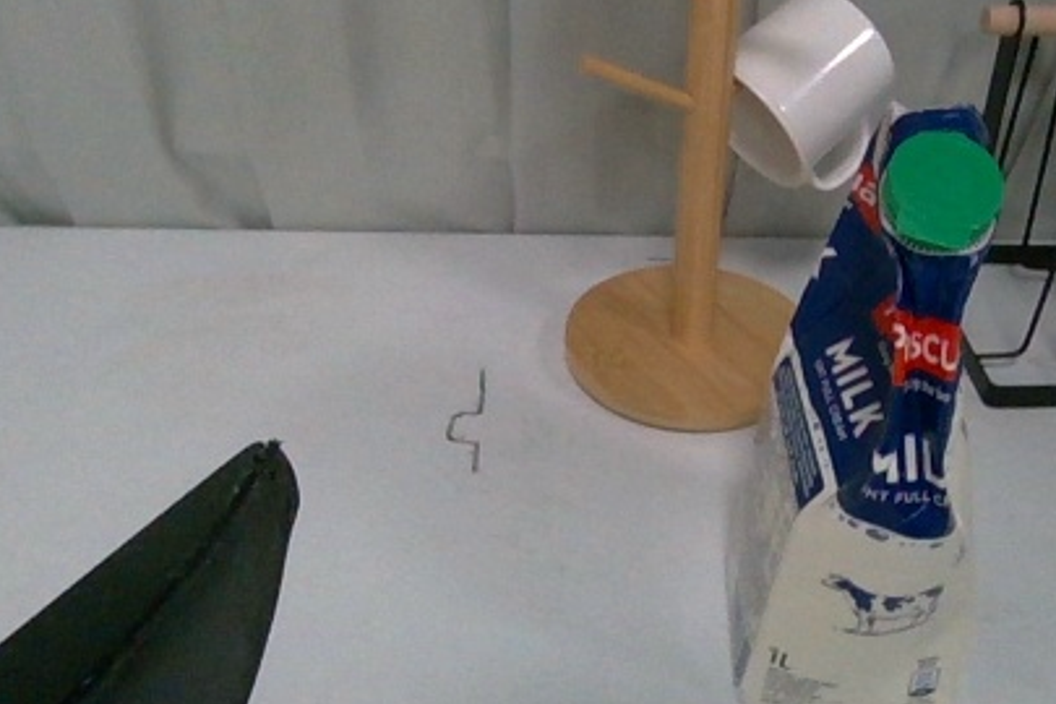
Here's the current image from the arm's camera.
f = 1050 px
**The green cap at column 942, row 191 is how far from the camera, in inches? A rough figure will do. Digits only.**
11

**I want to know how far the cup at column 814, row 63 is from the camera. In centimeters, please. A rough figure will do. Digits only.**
46

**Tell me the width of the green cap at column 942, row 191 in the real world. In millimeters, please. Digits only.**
29

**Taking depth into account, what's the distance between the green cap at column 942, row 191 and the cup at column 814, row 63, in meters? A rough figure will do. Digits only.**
0.20

